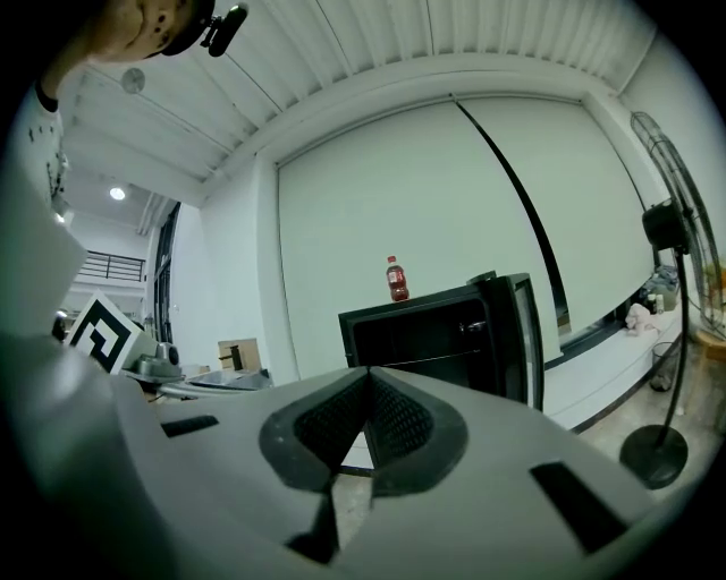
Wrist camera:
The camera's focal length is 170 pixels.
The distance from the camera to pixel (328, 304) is 3.6 feet.
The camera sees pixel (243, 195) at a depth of 4.3 feet.
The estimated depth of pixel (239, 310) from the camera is 3.7 feet.
